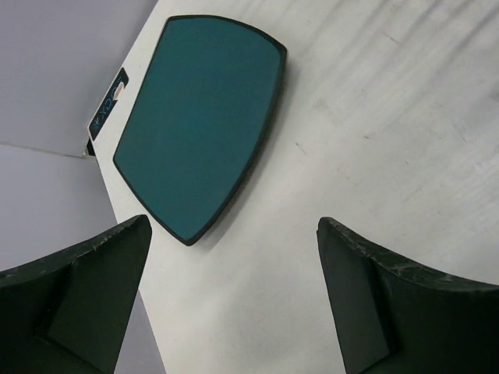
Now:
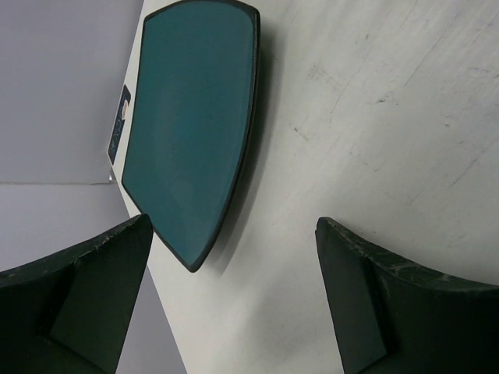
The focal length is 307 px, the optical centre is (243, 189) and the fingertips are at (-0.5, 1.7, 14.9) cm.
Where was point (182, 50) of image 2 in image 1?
[204, 57]
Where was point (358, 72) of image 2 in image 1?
[352, 113]
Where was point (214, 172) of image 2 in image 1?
[221, 166]
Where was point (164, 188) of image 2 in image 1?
[163, 172]
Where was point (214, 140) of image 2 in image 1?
[224, 140]
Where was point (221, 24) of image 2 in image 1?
[250, 48]
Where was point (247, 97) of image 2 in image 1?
[264, 114]
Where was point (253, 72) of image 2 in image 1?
[273, 95]
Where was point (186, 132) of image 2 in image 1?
[195, 127]
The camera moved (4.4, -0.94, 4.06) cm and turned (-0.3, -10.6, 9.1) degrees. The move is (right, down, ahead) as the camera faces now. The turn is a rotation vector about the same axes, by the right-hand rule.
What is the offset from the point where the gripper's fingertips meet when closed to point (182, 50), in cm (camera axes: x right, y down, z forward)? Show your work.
Match in image 1: (204, 57)
Lens distortion: small
Corrected for the turn = (204, 57) rotated by (0.3, 10.6, -9.1) degrees = (240, 60)
Disparity in x = 240 - 182 = 58 px
Pixels from centre = 240 - 243 = -3 px
Depth = (focal length * move right - pixels from centre * move ahead) / disparity = (307 * 4.4 - (-3) * 4.06) / 58 = (1350.8 - (-12.18)) / 58 = 1362.98 / 58 = 23.5 cm
Right of the camera = (x - centre x) * depth / focal length = (182 - 243) * 23.5 / 307 = -4.7 cm
Down from the camera = (y - centre y) * depth / focal length = (50 - 189) * 23.5 / 307 = -10.6 cm
From the fingertips = (right, down, depth) - fingertips = (-4.7, -10.6, 23.5) - (-0.5, 1.7, 14.9) = (-4.2, -12.3, 8.6) cm
If I closed now, would that point be between the fingertips? no
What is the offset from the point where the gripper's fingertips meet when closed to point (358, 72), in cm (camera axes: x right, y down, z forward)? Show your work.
Match in image 1: (352, 113)
Lens distortion: small
Corrected for the turn = (352, 113) rotated by (0.3, 10.6, -9.1) degrees = (406, 82)
Disparity in x = 406 - 358 = 48 px
Pixels from centre = 406 - 243 = 163 px
Depth = (focal length * move right - pixels from centre * move ahead) / disparity = (307 * 4.4 - 163 * 4.06) / 48 = (1350.8 - 661.78) / 48 = 689.02 / 48 = 14.4 cm
Right of the camera = (x - centre x) * depth / focal length = (358 - 243) * 14.4 / 307 = 5.4 cm
Down from the camera = (y - centre y) * depth / focal length = (72 - 189) * 14.4 / 307 = -5.5 cm
From the fingertips = (right, down, depth) - fingertips = (5.4, -5.5, 14.4) - (-0.5, 1.7, 14.9) = (5.9, -7.2, -0.5) cm
If I closed now, would that point be between the fingertips? no
